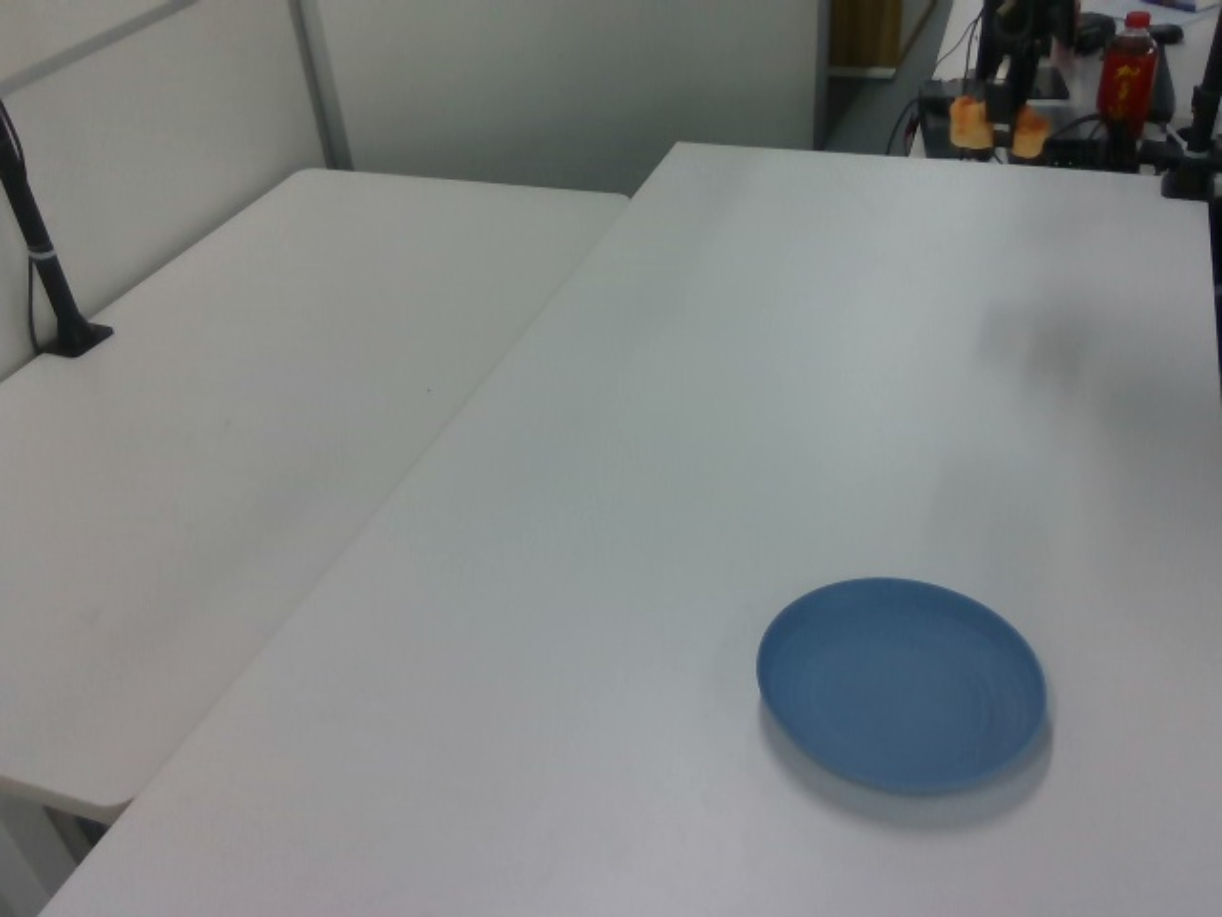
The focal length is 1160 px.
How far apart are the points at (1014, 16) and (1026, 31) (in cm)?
2.0
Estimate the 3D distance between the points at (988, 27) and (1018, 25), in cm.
3.4
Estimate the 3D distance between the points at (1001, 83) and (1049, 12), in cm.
7.8
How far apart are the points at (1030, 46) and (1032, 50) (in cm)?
0.4
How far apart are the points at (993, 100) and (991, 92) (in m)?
0.01
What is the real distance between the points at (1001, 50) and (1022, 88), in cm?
5.3
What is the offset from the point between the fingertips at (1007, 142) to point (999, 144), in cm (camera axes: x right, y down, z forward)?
-1.3, 0.6, -1.3
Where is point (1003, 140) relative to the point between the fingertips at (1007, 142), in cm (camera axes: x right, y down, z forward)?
-1.0, 0.3, -1.9
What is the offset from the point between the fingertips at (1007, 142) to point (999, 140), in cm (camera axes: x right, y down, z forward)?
-1.4, 0.3, -1.8
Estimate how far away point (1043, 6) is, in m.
1.16
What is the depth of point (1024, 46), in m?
1.20
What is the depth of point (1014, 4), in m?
1.16
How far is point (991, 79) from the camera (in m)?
1.19
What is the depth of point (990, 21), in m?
1.19
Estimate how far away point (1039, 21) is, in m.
1.17
